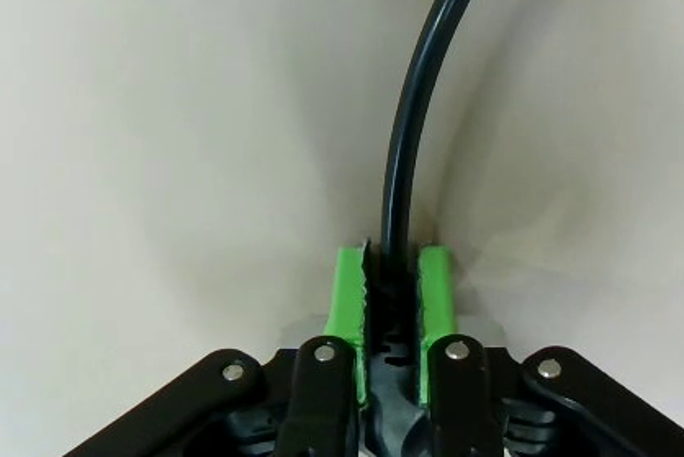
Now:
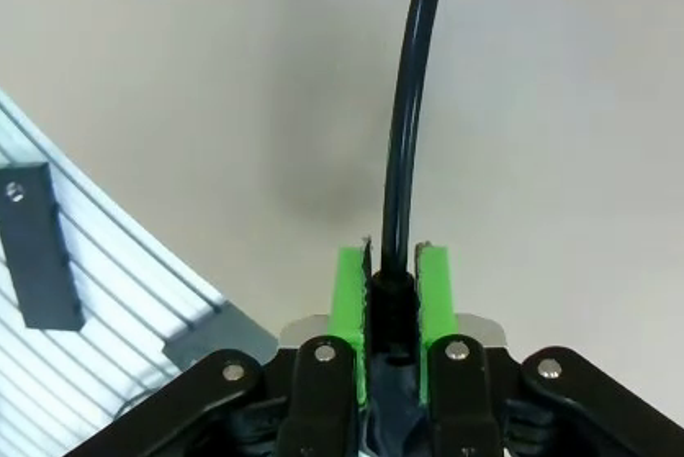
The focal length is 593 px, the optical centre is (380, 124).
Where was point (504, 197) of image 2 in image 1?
out of view
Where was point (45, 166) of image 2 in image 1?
out of view
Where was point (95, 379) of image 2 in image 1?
out of view
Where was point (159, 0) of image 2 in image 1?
out of view
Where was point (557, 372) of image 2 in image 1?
on the gripper
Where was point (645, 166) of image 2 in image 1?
out of view
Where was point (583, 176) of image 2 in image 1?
out of view
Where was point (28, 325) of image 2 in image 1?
out of view
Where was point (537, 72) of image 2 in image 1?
out of view
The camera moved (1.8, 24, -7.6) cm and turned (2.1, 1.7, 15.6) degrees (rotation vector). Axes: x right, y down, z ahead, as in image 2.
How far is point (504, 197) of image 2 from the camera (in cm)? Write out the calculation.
Match in image 1: out of view, so can't triangulate
Depth ≈ 29.0 cm
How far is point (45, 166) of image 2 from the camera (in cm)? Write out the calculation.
Match in image 1: out of view, so can't triangulate
Depth ≈ 41.8 cm
